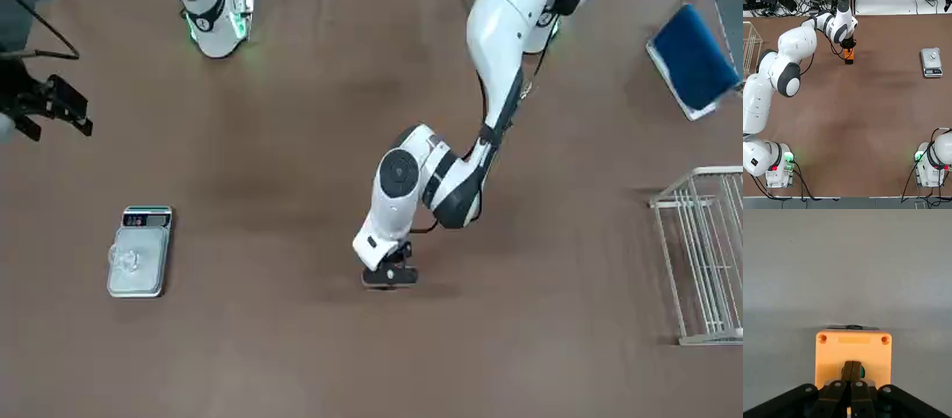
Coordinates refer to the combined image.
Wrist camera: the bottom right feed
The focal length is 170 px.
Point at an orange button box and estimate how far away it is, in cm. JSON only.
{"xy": [853, 348], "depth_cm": 17.0}
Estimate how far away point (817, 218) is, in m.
0.219
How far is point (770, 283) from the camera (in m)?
0.220
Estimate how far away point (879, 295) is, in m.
0.229
